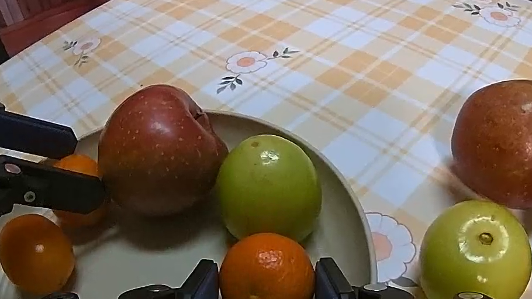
After turning this image 90 degrees to the left, is the green apple located at (476, 247) in the bottom or top half?
=> Top.
On a mirror-reversed display of this view, which side of the green apple located at (476, 247) would the red apple located at (161, 154) show up on, right or left?
=> Right.
